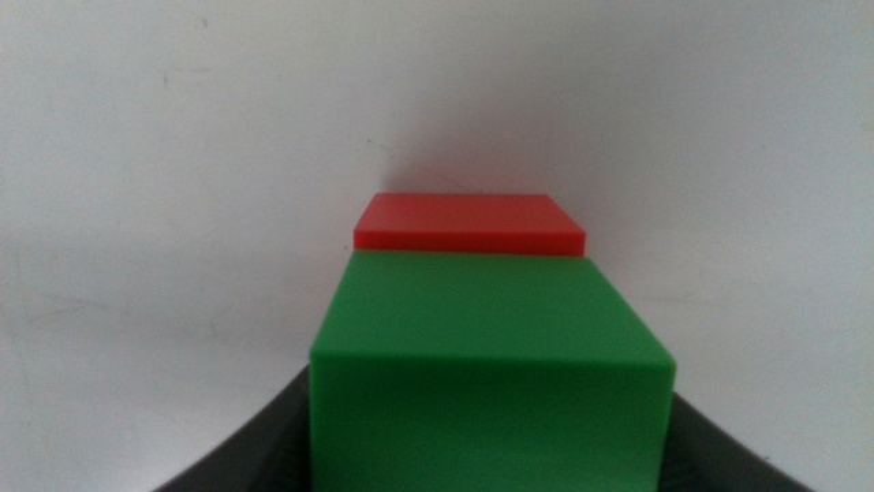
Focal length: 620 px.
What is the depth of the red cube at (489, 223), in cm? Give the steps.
Physical size ~ 5.2 cm
Edge pixels: (360, 219), (580, 226)
Apparent size = sqrt((580 - 360)**2 + (226 - 219)**2) = 220 px
Distance from the camera = focal length * physical size / apparent size = 620 * 5.2 / 220 = 14.7 cm
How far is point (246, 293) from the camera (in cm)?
17.9
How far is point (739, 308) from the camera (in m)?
0.174
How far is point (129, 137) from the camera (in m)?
0.171
